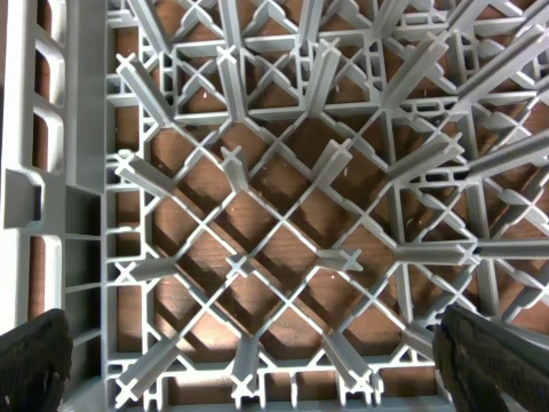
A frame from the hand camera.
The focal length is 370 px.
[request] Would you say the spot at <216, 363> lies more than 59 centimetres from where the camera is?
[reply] No.
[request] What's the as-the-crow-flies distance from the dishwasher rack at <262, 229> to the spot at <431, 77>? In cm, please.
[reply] Approximately 15.6 centimetres.
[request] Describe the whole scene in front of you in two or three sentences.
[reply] I'm looking down into a grey plastic rack with a lattice base and rows of upright posts that have star-shaped cross-sections. A brown, wood-look surface shows through the gaps, and a side wall with openings runs along the left. My two dark gripper fingers are visible at the lower left and lower right.
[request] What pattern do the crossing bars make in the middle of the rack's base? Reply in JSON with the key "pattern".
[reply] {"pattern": "diamond lattice"}
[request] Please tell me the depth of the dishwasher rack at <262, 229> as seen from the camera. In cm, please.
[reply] Approximately 25.8 centimetres.
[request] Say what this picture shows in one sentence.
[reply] It shows a close view from above of an empty grey plastic rack with upright pegs, resting over a brown wood-look surface, with dark gripper fingers at the lower corners.
